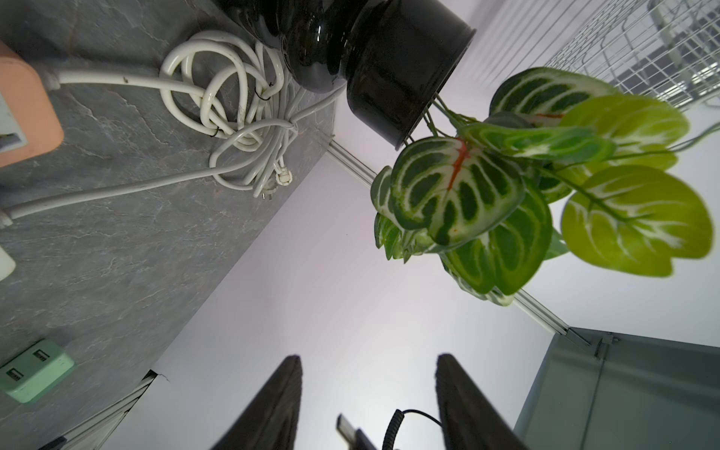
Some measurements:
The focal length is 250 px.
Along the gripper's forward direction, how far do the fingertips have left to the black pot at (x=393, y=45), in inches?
Approximately 4.7 in
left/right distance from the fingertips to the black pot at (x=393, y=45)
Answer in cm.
1.9 cm right
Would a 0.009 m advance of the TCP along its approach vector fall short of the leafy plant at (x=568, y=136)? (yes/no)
Yes
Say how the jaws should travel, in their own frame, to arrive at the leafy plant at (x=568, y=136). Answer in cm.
6.6 cm right, then 7.4 cm up, then 2.2 cm forward
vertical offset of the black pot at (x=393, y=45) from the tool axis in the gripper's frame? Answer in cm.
10.8 cm up
